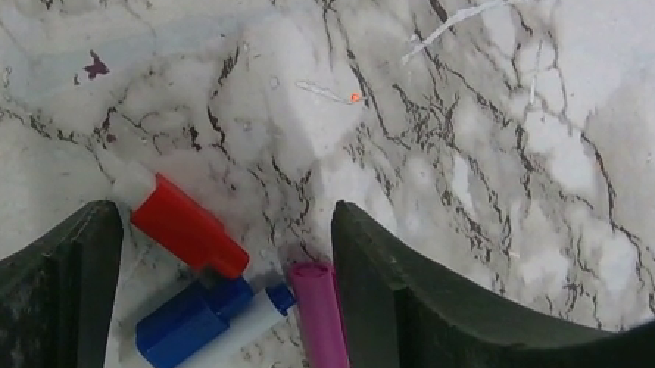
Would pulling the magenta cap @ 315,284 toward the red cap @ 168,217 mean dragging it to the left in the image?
yes
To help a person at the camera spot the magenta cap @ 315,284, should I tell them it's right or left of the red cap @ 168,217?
right
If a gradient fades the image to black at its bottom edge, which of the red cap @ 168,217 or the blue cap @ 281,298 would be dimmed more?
the blue cap
